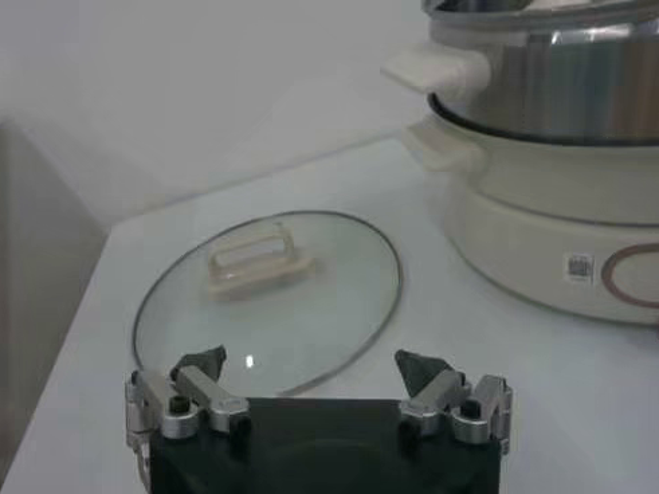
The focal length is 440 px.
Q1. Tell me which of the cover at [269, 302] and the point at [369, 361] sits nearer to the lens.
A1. the point at [369, 361]

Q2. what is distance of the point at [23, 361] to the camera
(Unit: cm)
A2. about 79.5 centimetres

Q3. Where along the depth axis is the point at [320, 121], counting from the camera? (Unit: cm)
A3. about 66.3 centimetres

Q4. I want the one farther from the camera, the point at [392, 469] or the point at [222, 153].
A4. the point at [222, 153]

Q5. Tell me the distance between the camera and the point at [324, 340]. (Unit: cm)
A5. about 38.6 centimetres

